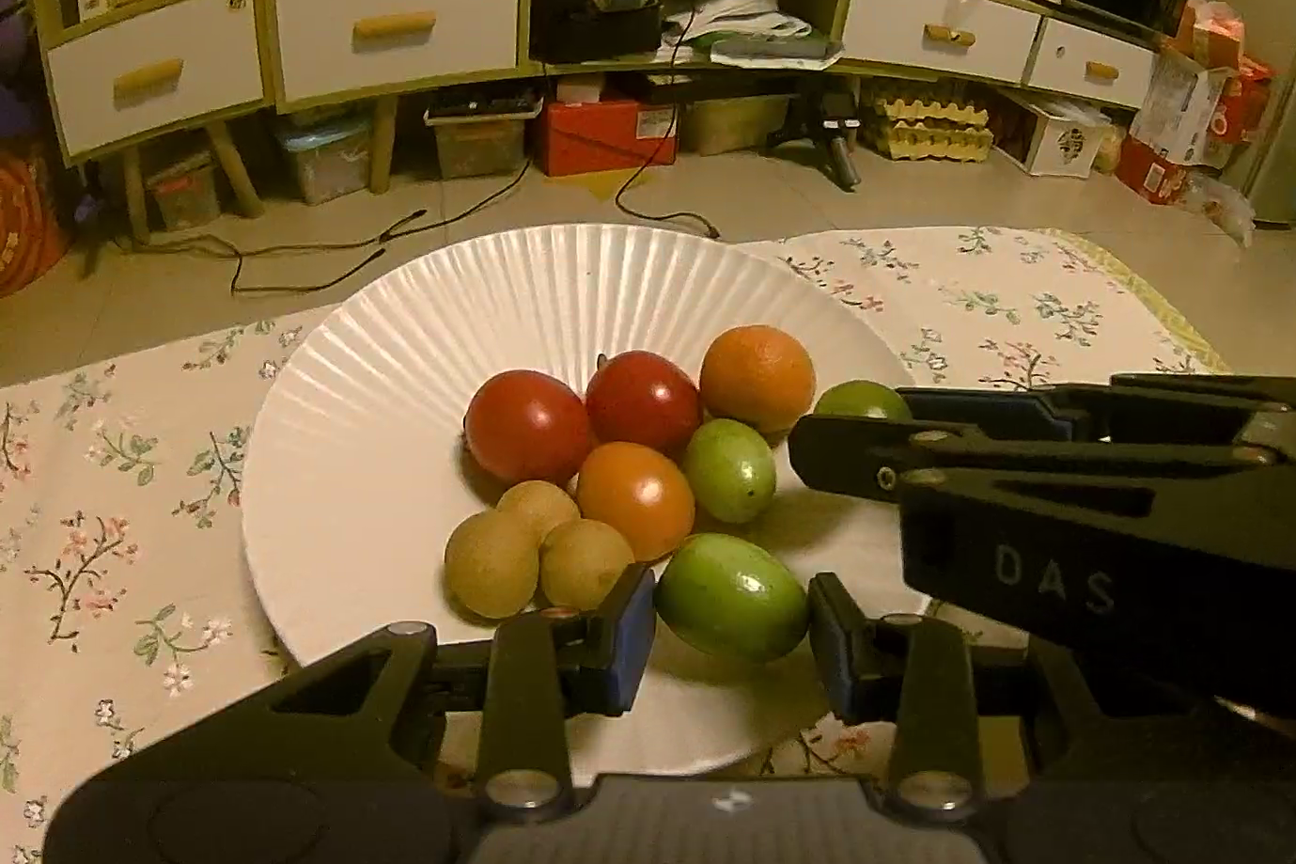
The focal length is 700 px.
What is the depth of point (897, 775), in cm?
6.2
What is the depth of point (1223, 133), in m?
1.37
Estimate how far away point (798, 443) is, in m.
0.16
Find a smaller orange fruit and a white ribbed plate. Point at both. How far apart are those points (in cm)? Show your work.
Smaller orange fruit: at (754, 372), depth ≈ 20.8 cm
White ribbed plate: at (352, 495), depth ≈ 18.2 cm
Offset across the image ≈ 12.2 cm
Depth offset = 20.8 − 18.2 = 2.6 cm
Total distance = √(offset across the image² + depth offset²) = √(12.2² + 2.6²) = 12.5 cm
